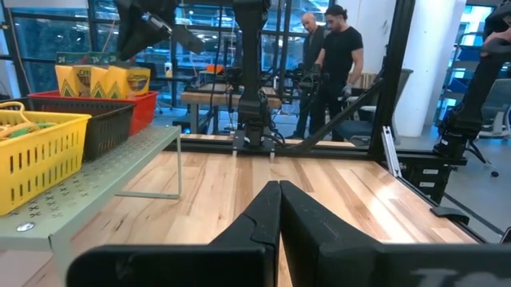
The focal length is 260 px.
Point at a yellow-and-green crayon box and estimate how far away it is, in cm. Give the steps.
Position in the image: (73, 75)
Edge pixels: (73, 65), (73, 96)
Span in pixels = 96 - 65 = 31 px
True span ≈ 4.5 cm
Depth = focal length * true span / span in pixels = 260 * 4.5 / 31 = 37.7 cm
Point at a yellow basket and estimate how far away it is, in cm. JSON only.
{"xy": [41, 155], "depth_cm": 20.5}
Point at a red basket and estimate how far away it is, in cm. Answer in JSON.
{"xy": [144, 102], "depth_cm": 40.8}
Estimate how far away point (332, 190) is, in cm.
56.9
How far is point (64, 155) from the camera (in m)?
0.233
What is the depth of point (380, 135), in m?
0.740
